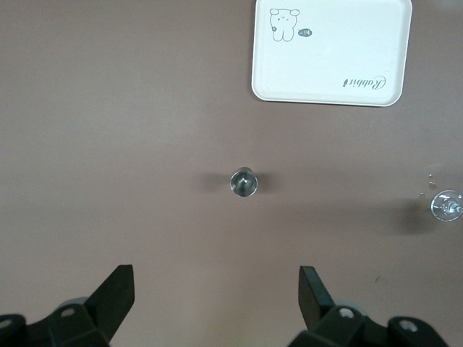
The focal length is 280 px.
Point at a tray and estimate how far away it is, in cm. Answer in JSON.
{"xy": [323, 50], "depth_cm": 57.1}
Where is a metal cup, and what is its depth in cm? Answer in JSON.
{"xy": [243, 182], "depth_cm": 50.7}
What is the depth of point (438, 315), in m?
0.640
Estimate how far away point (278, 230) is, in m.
0.623
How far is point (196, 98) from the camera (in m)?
0.589
